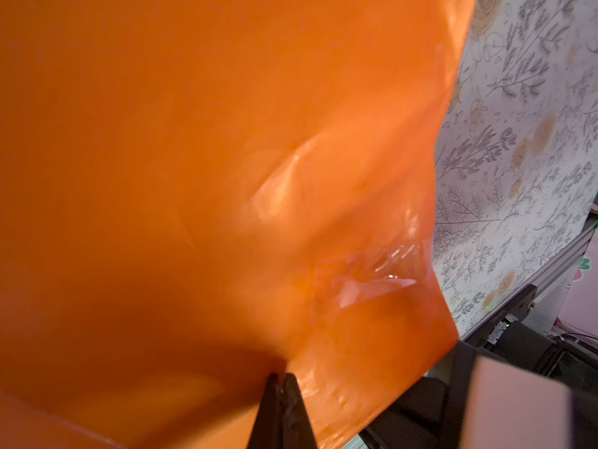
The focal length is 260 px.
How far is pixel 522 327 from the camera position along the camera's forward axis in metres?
0.40

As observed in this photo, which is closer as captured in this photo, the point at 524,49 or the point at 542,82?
the point at 524,49

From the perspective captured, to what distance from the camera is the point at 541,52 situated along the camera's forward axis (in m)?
0.24

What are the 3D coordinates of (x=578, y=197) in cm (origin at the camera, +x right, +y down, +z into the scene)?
(41.8, -3.7, 41.9)

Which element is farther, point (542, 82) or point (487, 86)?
point (542, 82)

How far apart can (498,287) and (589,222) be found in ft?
0.93

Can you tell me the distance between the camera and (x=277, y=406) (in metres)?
0.07

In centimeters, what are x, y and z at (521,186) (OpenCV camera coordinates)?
(24.7, -3.9, 30.8)

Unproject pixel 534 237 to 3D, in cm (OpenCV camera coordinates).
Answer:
(32.7, 1.8, 38.5)

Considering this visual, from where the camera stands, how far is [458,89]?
198 mm

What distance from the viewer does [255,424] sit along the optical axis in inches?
2.65

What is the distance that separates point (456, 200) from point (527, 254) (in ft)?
0.80

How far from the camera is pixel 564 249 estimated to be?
47.8cm

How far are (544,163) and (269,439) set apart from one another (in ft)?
1.31

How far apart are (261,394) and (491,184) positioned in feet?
0.93

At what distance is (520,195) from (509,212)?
2.1cm

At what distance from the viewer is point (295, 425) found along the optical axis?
2.64 inches

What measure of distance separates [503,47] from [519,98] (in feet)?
0.19

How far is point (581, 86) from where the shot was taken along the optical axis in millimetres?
295

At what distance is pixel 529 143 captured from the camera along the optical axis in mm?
283
